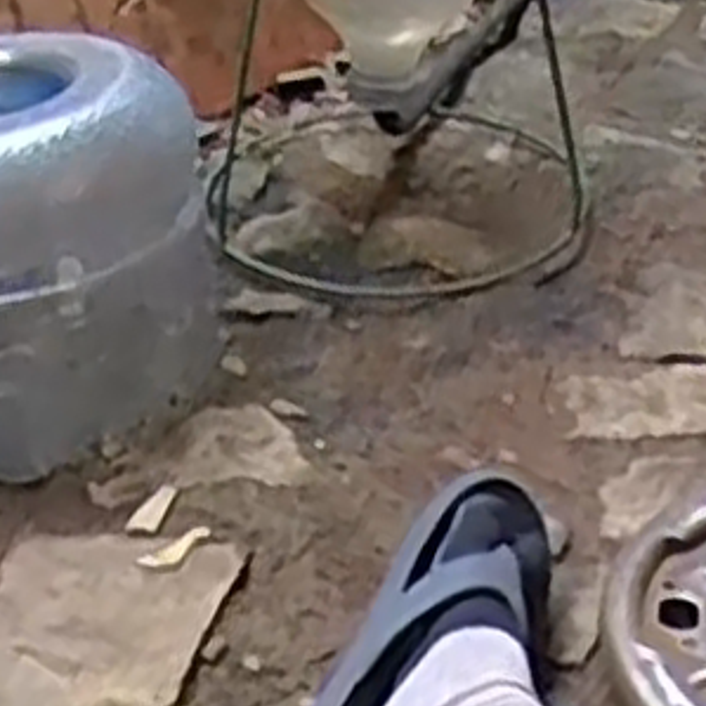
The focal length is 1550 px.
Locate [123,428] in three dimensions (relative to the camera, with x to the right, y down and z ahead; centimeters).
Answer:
(-16.1, 5.3, 109.8)

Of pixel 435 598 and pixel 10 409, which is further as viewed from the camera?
pixel 10 409

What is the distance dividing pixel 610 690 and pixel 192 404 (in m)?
0.374

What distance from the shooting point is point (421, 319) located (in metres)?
1.244

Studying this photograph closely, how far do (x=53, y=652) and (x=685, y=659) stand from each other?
1.215 ft

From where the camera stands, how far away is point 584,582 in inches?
38.83

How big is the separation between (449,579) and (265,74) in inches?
40.32

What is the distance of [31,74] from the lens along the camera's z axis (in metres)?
1.057

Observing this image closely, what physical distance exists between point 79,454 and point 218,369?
13.7cm

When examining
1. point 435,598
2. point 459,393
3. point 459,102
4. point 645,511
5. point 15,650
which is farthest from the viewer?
point 459,102

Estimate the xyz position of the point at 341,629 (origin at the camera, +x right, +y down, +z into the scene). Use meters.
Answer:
(-0.007, 0.173, 0.987)

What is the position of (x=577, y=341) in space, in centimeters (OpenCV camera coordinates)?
(17.7, -0.9, 122.6)

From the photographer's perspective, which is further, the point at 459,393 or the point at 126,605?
the point at 459,393

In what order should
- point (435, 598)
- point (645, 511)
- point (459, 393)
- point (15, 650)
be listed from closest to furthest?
point (435, 598) → point (15, 650) → point (645, 511) → point (459, 393)

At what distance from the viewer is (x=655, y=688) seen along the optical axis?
0.861 meters

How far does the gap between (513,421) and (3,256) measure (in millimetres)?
384

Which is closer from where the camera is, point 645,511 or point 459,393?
point 645,511

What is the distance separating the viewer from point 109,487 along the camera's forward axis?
1.074 metres

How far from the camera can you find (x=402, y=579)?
887 millimetres

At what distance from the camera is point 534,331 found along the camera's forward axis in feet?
4.054

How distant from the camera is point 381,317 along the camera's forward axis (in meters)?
1.253

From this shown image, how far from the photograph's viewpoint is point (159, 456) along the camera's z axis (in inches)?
42.78

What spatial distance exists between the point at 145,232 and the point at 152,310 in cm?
13.1
